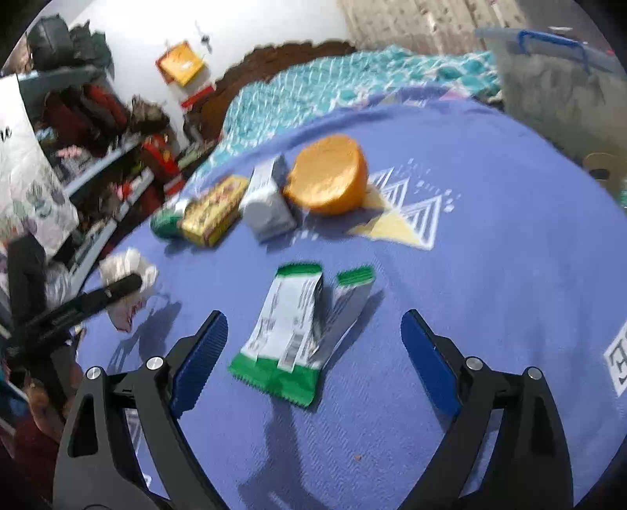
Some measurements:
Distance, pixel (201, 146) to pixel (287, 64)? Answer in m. 1.101m
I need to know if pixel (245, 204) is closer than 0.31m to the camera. yes
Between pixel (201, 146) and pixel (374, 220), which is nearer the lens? pixel (374, 220)
